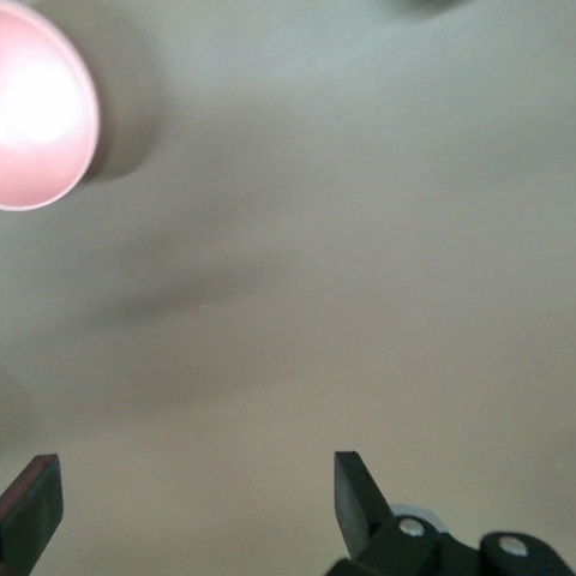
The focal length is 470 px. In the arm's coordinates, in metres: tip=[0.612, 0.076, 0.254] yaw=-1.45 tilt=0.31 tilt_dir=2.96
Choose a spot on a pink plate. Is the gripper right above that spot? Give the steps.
Pink plate: pixel (3, 114)
Where the gripper would land: (242, 239)
Offset right in the picture: about -0.188 m
Offset up in the picture: about 0.104 m
Picture right, in the arm's axes = (cos(yaw), sin(yaw)) = (cos(-1.45), sin(-1.45)) = (0.121, -0.993)
Picture up, in the arm's axes = (-sin(yaw), cos(yaw)) = (0.993, 0.121)
Move = offset right * picture right + offset up * picture up = -0.188 * (0.121, -0.993) + 0.104 * (0.993, 0.121) = (0.081, 0.199) m
New position = tip + move = (0.612, 0.076) + (0.081, 0.199) = (0.693, 0.275) m
Length of the move = sqrt(0.081^2 + 0.199^2) = 0.215 m
Lined up (within 0.02 m)? 0.215 >= 0.02, so no
